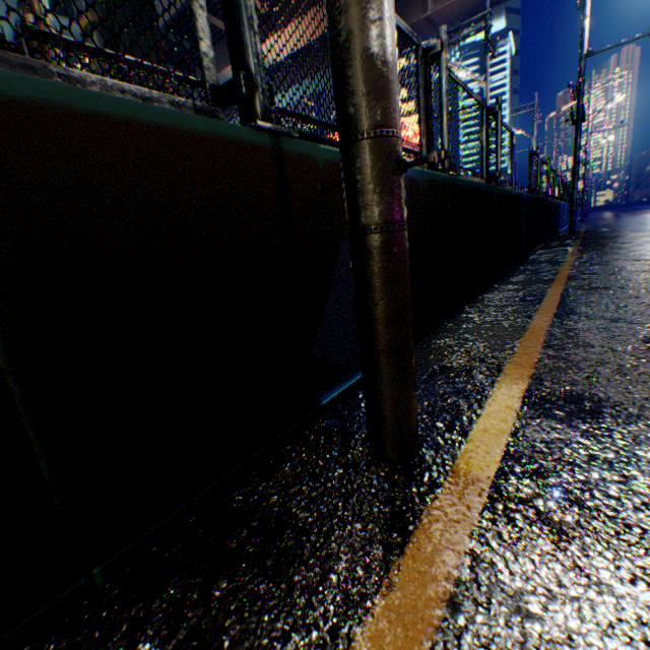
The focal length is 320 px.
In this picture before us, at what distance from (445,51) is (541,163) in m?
9.91

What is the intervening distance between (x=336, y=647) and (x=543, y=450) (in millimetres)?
986

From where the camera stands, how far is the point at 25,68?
99 centimetres

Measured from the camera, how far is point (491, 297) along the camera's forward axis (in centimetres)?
386

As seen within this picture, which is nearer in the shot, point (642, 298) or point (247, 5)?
point (247, 5)

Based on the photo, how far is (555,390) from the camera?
1.64 meters

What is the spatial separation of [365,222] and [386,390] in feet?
1.94

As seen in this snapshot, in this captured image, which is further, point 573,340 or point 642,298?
point 642,298

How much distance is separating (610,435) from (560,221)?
18169 millimetres

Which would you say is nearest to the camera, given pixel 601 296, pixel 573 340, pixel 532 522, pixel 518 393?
pixel 532 522

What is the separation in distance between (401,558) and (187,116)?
157 centimetres

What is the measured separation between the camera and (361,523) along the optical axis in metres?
1.02

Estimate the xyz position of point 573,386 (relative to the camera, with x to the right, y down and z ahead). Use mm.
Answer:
(1268, 314, 1659)

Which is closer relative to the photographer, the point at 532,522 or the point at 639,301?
the point at 532,522

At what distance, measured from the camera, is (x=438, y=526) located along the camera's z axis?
97 cm

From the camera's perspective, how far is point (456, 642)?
0.70 metres

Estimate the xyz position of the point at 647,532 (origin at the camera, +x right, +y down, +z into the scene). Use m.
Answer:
(0.87, 0.56, 0.88)

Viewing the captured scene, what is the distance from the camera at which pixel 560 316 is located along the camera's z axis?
9.23 ft

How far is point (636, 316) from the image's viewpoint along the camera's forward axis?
2.57 meters

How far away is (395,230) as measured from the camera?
3.45 ft

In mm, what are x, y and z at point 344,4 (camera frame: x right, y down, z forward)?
(55, -895, 908)

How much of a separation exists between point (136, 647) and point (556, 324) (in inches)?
120

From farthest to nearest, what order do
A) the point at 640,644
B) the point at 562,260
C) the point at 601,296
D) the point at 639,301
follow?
the point at 562,260 → the point at 601,296 → the point at 639,301 → the point at 640,644
